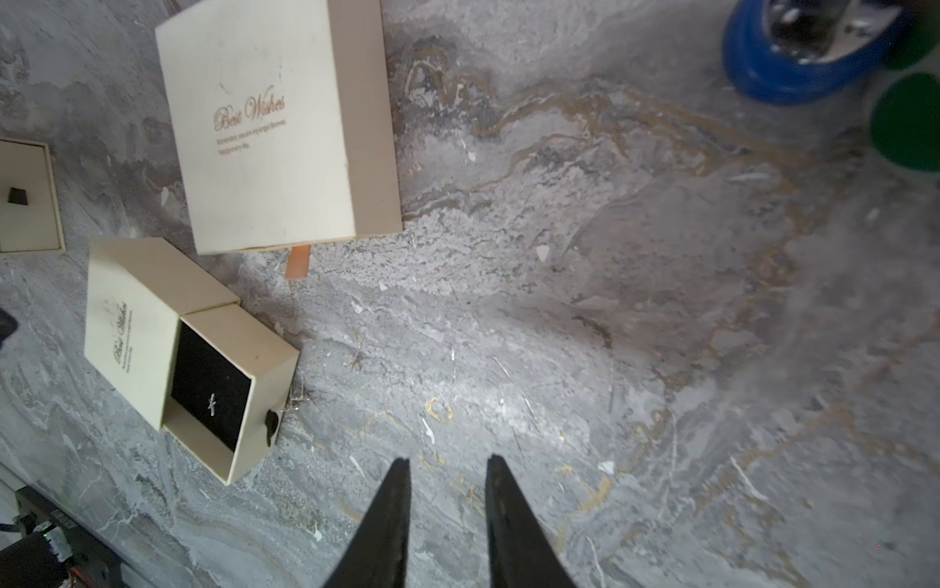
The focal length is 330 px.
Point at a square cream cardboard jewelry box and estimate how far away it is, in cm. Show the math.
Location: (207, 372)
Edge pixels: (88, 277), (278, 426)
Size in the image = sqrt((278 - 88)^2 + (426 - 277)^2) = 241 px
Physical size ≈ 14.8 cm
Depth = focal length * physical size / size in the image = 330 * 14.8 / 241 = 20.3 cm
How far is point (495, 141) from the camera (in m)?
0.134
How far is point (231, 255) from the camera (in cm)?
20.3
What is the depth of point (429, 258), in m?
0.153
